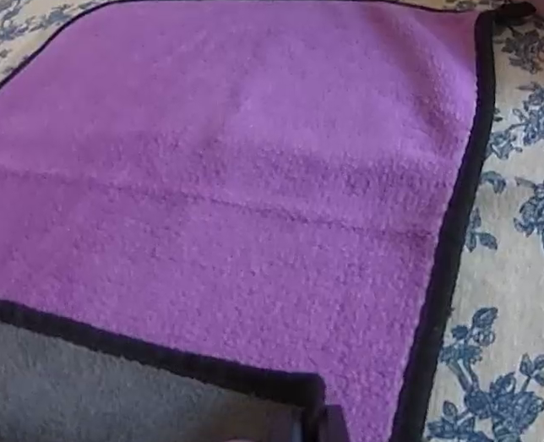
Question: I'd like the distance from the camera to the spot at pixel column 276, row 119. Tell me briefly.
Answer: Approximately 284 mm.

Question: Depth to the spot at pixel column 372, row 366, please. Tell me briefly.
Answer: Looks like 187 mm.

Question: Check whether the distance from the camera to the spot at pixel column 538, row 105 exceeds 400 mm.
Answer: No

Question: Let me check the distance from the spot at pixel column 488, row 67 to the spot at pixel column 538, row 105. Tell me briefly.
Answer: Roughly 33 mm in a straight line.

